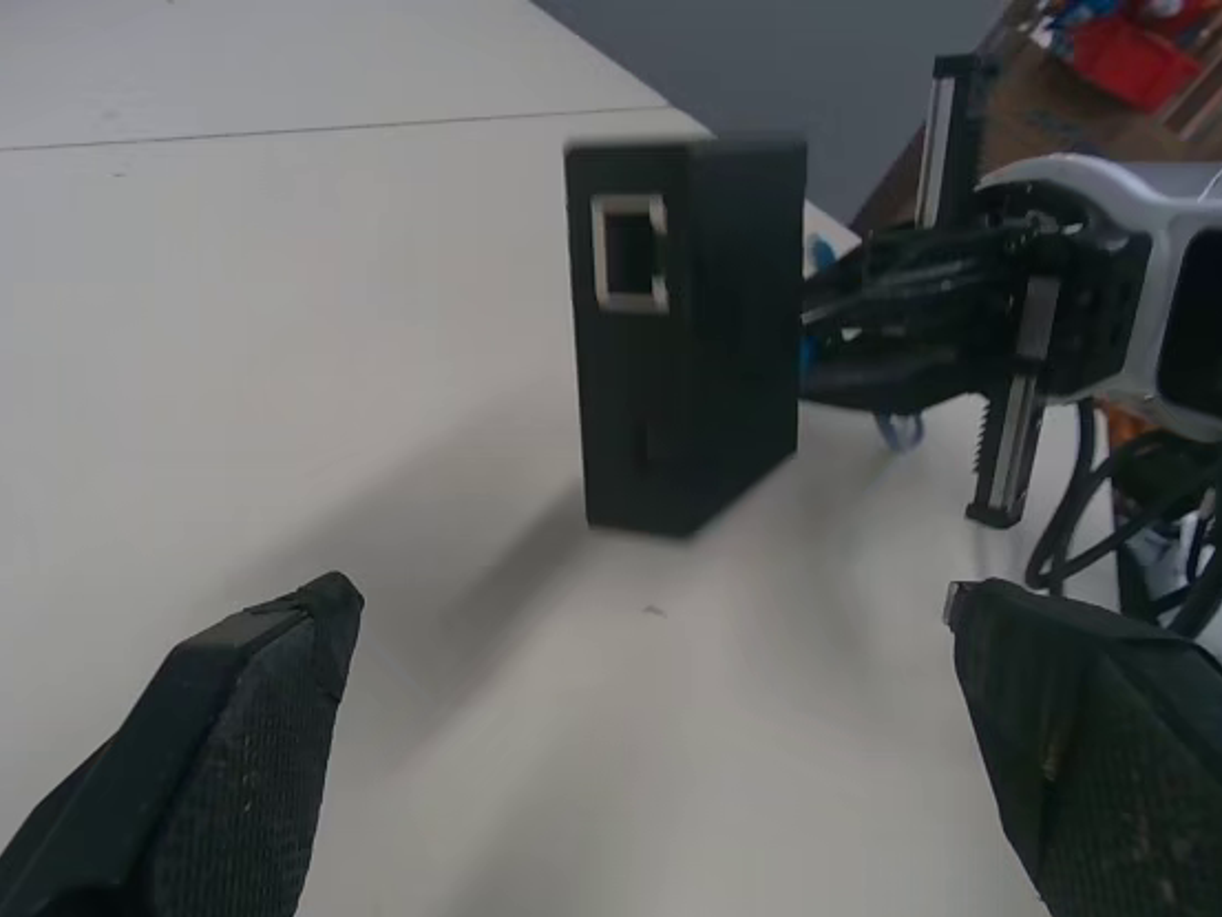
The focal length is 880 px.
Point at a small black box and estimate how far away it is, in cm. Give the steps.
Location: (683, 230)
Edges: (686, 142), (686, 535)
Apparent size = 535 - 142 = 393 px
True size: about 5.7 cm
Depth = focal length * true size / apparent size = 880 * 5.7 / 393 = 12.8 cm
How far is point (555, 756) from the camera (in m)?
0.177
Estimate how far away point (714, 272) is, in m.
0.124
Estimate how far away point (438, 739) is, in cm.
16.7
